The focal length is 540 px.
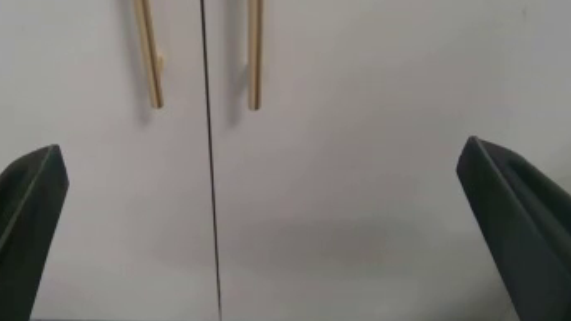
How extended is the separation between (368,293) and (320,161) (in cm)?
27.7

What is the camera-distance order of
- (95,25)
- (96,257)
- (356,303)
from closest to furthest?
1. (95,25)
2. (96,257)
3. (356,303)

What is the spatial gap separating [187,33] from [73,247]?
32.1 centimetres

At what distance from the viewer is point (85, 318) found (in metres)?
0.72

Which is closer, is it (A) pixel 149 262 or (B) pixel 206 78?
(B) pixel 206 78

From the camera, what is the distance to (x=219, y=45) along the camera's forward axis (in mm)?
401

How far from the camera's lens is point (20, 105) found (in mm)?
429

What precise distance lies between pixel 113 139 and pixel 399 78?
0.24 meters

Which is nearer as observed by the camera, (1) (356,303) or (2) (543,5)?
(2) (543,5)

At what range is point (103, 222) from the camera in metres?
0.56

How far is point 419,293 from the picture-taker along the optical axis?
0.72 metres

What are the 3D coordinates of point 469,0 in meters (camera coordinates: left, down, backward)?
(-0.124, -0.109, -0.392)

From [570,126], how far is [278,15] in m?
0.28

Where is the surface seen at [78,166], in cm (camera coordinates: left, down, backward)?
(19.3, 0.5, -48.8)

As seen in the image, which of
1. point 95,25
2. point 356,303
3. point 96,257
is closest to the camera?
point 95,25

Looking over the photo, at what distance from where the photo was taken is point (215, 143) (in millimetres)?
478

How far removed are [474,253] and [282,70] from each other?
361 millimetres

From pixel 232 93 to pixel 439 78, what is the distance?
0.533ft

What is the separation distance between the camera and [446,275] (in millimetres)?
685

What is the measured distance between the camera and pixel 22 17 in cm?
37.0

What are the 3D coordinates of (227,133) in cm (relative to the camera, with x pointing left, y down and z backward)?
(5.1, -2.4, -47.0)

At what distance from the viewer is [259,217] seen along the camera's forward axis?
56.8 cm

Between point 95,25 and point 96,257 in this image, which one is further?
point 96,257
